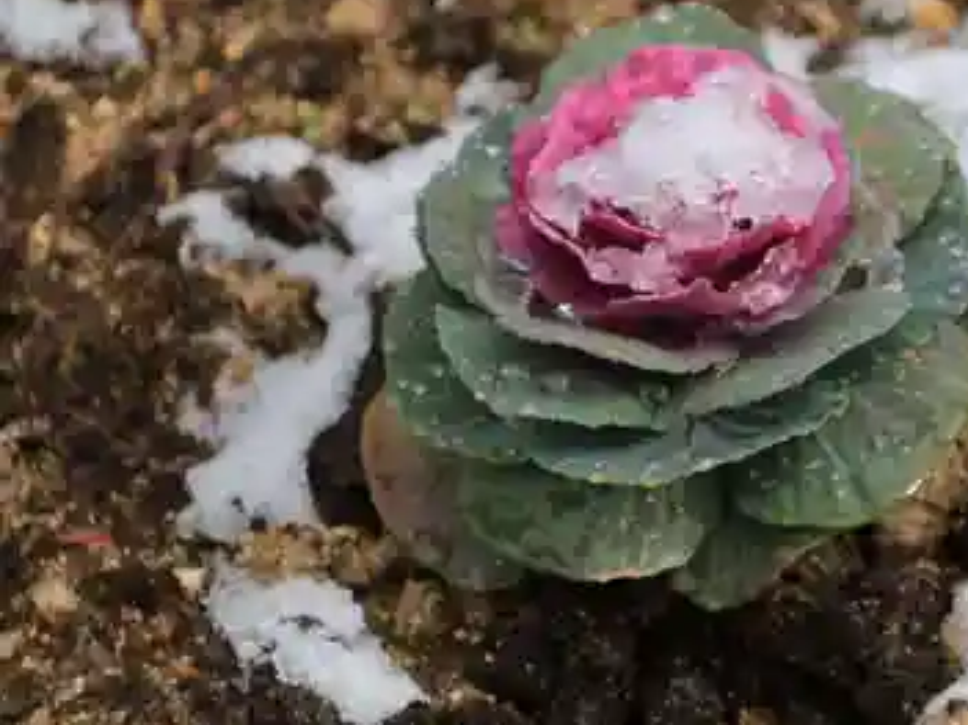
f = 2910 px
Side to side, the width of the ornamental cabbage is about 19cm.
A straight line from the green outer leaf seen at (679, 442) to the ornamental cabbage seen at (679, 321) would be 3cm long.
